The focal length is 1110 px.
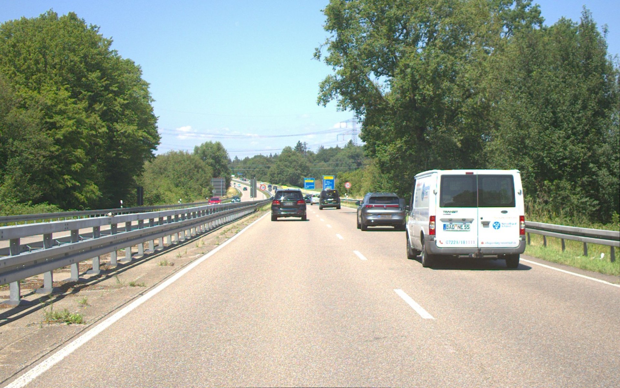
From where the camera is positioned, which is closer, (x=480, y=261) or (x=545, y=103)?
(x=480, y=261)

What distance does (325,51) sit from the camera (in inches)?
2930

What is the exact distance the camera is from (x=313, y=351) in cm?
1084

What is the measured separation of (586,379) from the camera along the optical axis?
30.0 feet

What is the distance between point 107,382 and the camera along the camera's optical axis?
354 inches

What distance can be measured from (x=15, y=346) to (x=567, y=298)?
8.70m

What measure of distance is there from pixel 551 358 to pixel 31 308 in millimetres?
7352

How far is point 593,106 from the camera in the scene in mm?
44512

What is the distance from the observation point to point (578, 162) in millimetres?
43896

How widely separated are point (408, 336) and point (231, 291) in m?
6.26

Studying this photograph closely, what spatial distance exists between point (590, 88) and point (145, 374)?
1479 inches

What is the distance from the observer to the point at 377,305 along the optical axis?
1534 cm

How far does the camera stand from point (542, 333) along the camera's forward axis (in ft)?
40.3

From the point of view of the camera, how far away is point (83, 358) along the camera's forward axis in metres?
10.3

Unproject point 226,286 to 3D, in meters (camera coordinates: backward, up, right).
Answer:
(-18.63, -1.61, -1.37)

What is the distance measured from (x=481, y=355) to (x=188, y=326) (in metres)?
3.82

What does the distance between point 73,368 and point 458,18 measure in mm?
66487

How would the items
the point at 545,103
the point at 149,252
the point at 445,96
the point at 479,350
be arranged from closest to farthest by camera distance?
the point at 479,350
the point at 149,252
the point at 545,103
the point at 445,96

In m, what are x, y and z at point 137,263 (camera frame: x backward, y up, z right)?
(-24.59, -1.62, -3.80)

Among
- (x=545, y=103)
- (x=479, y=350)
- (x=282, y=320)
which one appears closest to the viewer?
(x=479, y=350)

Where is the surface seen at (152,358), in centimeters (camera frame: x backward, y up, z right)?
(-1047, -158, -147)

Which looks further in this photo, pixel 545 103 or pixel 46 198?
pixel 46 198

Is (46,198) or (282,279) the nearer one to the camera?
(282,279)
